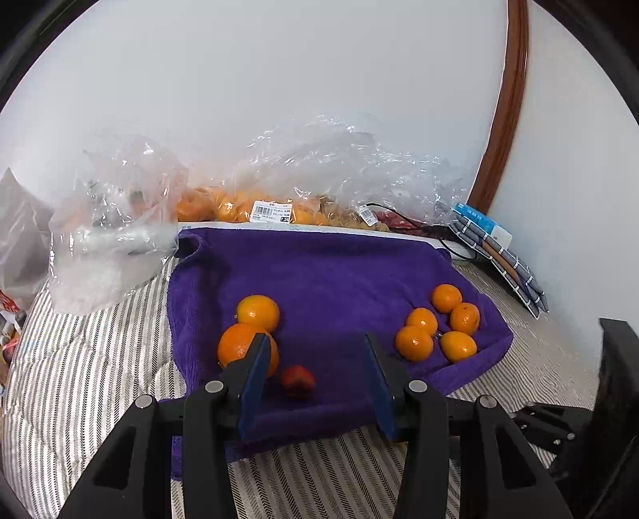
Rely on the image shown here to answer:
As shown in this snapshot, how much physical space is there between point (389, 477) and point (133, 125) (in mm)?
521

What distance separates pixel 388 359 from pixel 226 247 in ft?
0.69

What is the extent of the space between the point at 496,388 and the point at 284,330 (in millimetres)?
243

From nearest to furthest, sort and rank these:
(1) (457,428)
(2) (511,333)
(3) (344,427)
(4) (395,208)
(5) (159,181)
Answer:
(1) (457,428) < (3) (344,427) < (5) (159,181) < (2) (511,333) < (4) (395,208)

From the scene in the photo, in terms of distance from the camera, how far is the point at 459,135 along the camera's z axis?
48.5 centimetres

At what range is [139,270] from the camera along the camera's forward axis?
8.44 inches

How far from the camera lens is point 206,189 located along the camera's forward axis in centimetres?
33.7

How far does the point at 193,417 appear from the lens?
0.193 ft

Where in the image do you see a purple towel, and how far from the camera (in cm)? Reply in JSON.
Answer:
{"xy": [320, 272], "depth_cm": 28.6}

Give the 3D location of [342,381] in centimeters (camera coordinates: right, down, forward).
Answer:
(2.1, 8.1, 17.9)

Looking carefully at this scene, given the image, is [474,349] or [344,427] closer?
[344,427]

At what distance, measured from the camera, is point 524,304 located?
37.5cm

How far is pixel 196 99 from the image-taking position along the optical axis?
0.893 ft

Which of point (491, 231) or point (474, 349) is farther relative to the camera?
point (491, 231)

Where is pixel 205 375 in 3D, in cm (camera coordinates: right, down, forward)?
(-6.6, 5.9, 12.9)

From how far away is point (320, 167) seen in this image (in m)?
0.39

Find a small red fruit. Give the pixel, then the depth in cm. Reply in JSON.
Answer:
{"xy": [298, 381], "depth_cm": 15.3}

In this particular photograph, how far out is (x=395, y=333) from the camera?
0.771 ft

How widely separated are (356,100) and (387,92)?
0.253 feet
